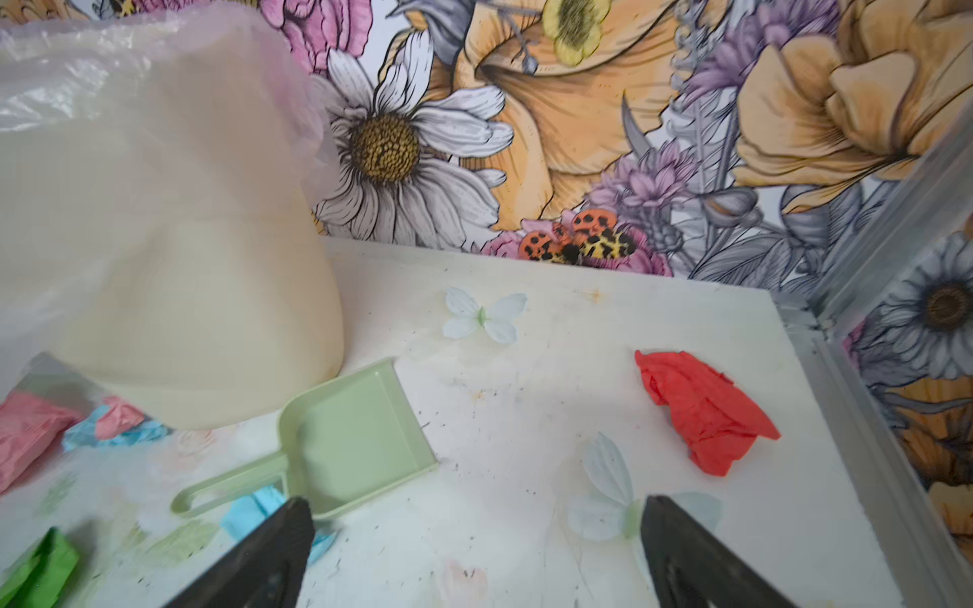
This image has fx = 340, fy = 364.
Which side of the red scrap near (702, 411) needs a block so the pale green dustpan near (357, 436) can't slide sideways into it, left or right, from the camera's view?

left

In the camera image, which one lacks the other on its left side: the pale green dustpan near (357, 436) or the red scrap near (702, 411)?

the pale green dustpan

